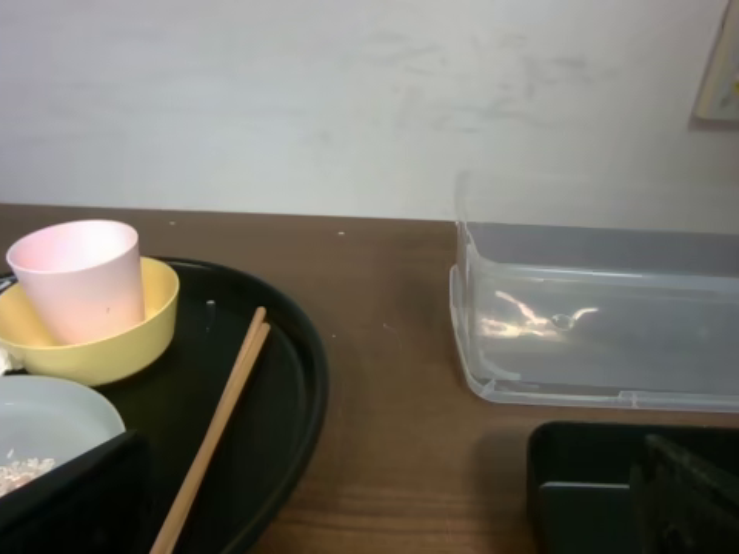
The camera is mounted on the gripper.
* **the spot at pixel (x=120, y=123) z-depth:** 58.4 cm
* **the spot at pixel (x=696, y=176) z-depth:** 57.3 cm
* **the spot at pixel (x=384, y=528) z-depth:** 26.2 cm
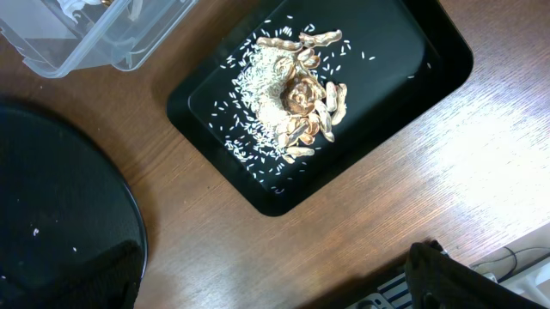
* **the spot at pixel (x=398, y=268) z-depth:** 38.4 cm
* **the spot at pixel (x=240, y=274) z-depth:** 41.9 cm
* **the spot at pixel (x=84, y=39) z-depth:** 22.3 cm
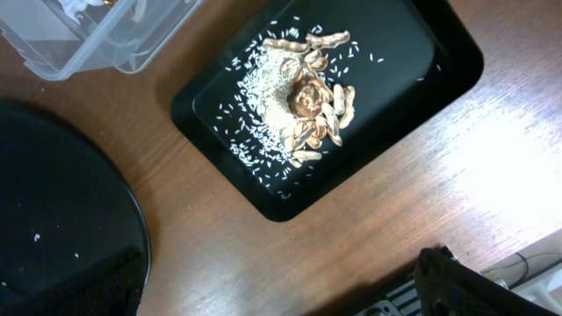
* **the spot at pixel (x=29, y=37) z-depth:** 24.5 cm
* **the spot at pixel (x=298, y=147) z-depth:** 33.6 cm
* **the spot at pixel (x=526, y=38) z-depth:** 28.1 cm
